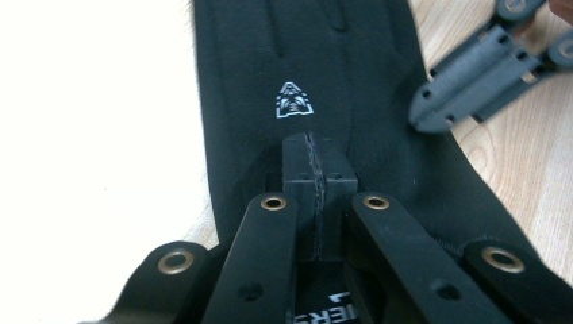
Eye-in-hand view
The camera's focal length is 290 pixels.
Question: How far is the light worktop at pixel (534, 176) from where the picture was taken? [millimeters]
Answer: 144 mm

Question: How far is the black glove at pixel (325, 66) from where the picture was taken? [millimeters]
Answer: 129 mm

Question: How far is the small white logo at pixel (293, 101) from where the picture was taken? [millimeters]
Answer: 116 mm

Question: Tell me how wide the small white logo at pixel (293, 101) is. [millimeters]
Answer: 13 mm

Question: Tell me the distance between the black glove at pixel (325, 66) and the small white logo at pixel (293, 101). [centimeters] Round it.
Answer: 3 cm

